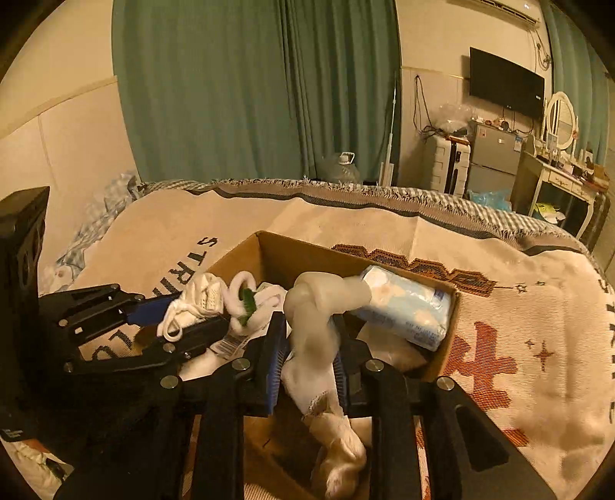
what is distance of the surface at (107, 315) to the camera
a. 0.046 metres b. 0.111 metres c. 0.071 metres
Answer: b.
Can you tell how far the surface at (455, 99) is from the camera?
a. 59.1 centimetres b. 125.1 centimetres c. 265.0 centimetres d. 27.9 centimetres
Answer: b.
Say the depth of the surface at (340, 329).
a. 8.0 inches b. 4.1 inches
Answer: b.
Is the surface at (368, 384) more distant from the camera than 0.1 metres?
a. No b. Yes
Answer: a.
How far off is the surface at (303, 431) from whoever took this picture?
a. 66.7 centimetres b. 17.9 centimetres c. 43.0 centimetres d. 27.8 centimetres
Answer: b.
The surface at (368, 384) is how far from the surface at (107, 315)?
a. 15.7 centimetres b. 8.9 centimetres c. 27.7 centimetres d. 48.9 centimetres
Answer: a.
